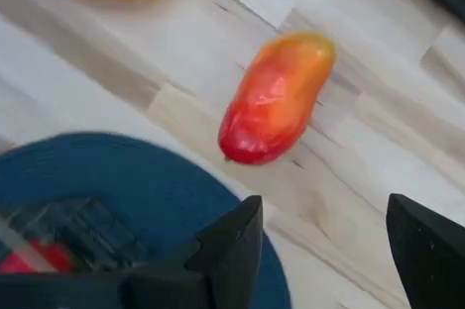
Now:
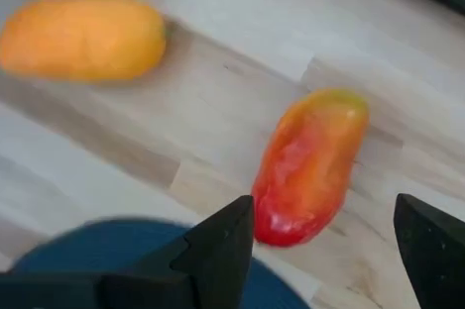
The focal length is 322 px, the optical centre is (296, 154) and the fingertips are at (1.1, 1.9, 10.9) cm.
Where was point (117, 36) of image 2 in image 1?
out of view
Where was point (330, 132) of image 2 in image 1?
[301, 65]
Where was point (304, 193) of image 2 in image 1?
[271, 116]
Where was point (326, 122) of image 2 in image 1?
[298, 57]
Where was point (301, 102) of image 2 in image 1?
[279, 38]
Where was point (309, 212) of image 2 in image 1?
[273, 134]
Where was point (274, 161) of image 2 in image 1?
[248, 87]
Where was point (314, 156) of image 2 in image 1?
[284, 86]
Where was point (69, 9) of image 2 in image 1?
out of view
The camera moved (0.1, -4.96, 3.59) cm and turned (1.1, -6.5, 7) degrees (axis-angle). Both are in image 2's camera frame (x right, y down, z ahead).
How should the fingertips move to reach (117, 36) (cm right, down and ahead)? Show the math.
Match in image 1: out of view, so can't triangulate
Estimated depth ≈ 21.5 cm
Right of the camera ≈ -12.1 cm
Down from the camera ≈ -8.0 cm
Offset = (right, down, depth) - fingertips = (-12.1, -8.0, 21.5) - (1.1, 1.9, 10.9) = (-13.2, -9.9, 10.6) cm
Between the fingers? no
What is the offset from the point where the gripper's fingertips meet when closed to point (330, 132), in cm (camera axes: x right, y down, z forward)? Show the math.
Match in image 1: (301, 65)
Lens distortion: small
Without the rotation = (301, 65) rotated by (-1.1, 6.5, -7) degrees = (327, 69)
Disparity in y = 69 - 132 = -63 px
Pixels from centre = 69 - 154 = -85 px
Depth = (focal length × move down - pixels from centre × move ahead) / disparity = (322 × (-4.96) - (-85) × 3.59) / (-63) = (-1597.12 - (-305.15)) / (-63) = -1291.97 / (-63) = 20.5 cm
Right of the camera = (x - centre x) × depth / focal length = (330 - 296) × 20.5 / 322 = 2.2 cm
Down from the camera = (y - centre y) × depth / focal length = (132 - 154) × 20.5 / 322 = -1.4 cm
Offset = (right, down, depth) - fingertips = (2.2, -1.4, 20.5) - (1.1, 1.9, 10.9) = (1.1, -3.3, 9.6) cm
Between the fingers? no
